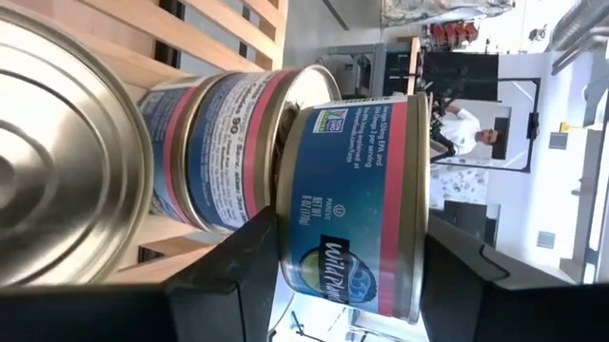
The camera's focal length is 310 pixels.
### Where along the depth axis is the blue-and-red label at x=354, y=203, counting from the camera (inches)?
Close to 3.5 inches.

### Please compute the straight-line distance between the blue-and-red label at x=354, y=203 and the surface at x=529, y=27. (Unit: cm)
456.9 centimetres or so.

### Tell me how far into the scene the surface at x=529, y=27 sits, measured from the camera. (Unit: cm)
351.2 centimetres, roughly.

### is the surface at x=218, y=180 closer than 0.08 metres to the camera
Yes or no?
no

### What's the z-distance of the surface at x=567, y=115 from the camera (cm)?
The surface at x=567, y=115 sits about 331.2 centimetres away.

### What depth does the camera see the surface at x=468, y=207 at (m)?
Somewhere near 2.475 metres.

